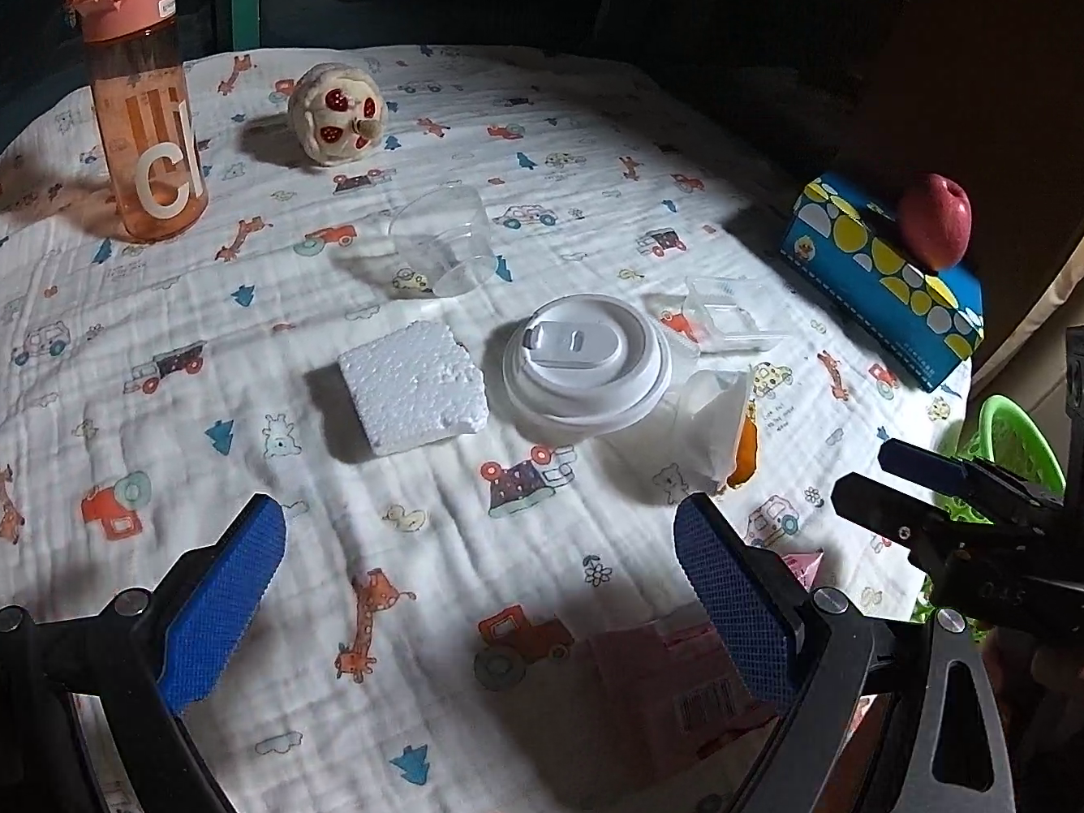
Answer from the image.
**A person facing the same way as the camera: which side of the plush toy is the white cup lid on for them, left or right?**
right

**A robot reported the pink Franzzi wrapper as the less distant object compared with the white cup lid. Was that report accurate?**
yes

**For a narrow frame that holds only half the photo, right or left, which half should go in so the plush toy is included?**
left

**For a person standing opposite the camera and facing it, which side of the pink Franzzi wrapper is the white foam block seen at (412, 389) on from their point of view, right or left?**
right

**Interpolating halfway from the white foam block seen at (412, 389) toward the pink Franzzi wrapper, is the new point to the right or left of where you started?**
right

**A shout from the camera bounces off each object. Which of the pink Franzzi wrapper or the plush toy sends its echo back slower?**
the plush toy

